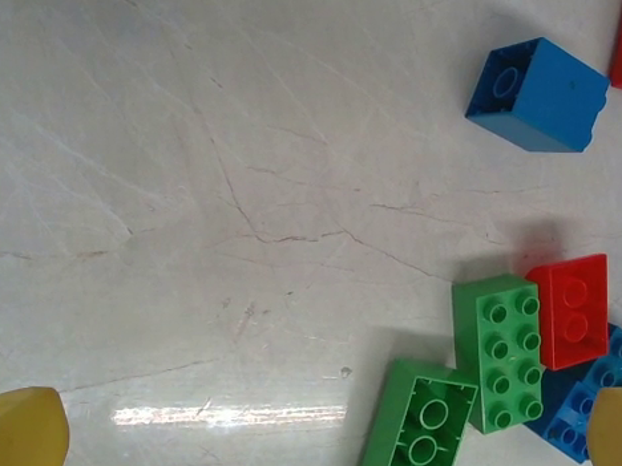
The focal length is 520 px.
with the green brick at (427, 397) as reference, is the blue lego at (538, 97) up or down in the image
Up.
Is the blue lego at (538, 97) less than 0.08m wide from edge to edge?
Yep.
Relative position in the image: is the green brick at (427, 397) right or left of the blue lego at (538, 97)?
Left.
